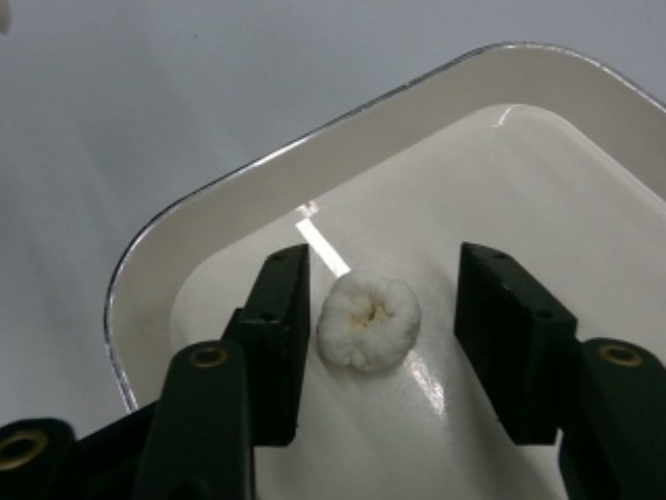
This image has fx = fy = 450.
In this picture, how far from the camera is pixel column 202, row 357? 65 mm
In this picture, how far from the camera is pixel column 242, row 396? 56 mm
In this picture, how far from the camera is pixel column 596, row 311? 110 mm
In this picture, how far from the camera is pixel column 171, row 44? 175 mm
In this picture, how far from the camera is pixel column 608, row 207? 123 mm
In this picture, how far from the camera is pixel column 105, row 269? 129 mm
Now find how far pixel column 402, row 384 is from pixel column 171, row 44. 152 mm
How far from the camera would you say pixel column 402, row 384 is? 105 mm
